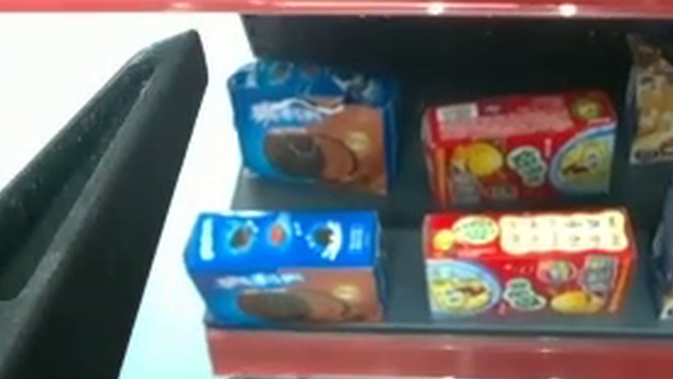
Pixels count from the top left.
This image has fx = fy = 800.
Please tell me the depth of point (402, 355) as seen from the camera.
59.0 cm
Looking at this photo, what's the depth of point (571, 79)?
62.4 cm
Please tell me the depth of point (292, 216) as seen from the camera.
55.5 cm
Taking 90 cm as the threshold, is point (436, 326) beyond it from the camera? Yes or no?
no
